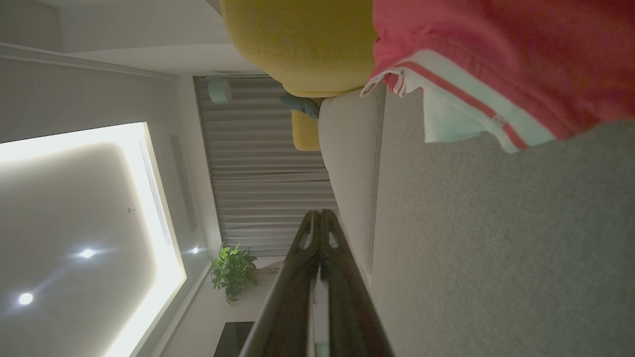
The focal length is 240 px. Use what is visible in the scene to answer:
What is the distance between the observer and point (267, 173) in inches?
149.30

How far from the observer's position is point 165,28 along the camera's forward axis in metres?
1.543

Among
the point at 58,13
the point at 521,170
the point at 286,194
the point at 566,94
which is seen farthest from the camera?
the point at 286,194

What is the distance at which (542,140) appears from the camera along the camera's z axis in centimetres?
9.3

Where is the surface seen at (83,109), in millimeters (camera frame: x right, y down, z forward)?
(-1925, -736, 1928)

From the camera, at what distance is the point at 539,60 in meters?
0.084

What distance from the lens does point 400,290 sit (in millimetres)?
314

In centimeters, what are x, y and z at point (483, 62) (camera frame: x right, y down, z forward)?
(6.6, -5.4, 9.5)

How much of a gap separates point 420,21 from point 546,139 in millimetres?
82

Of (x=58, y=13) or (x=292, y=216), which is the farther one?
(x=292, y=216)

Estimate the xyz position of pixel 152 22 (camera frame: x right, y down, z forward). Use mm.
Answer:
(-1068, -1144, 1524)

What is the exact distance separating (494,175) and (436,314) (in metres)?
0.144

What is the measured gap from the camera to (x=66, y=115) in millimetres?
1795

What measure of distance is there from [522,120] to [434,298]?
0.188 meters

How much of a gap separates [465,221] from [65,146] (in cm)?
255.3

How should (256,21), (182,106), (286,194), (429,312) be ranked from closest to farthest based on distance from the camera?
(429,312), (256,21), (182,106), (286,194)

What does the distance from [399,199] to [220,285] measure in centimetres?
357.0

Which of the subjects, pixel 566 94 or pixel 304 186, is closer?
pixel 566 94

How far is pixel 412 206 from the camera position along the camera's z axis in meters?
0.268

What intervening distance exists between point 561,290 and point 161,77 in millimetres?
3779

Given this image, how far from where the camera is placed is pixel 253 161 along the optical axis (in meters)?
3.711

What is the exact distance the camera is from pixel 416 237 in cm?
26.1

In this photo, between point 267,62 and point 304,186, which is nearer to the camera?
point 267,62
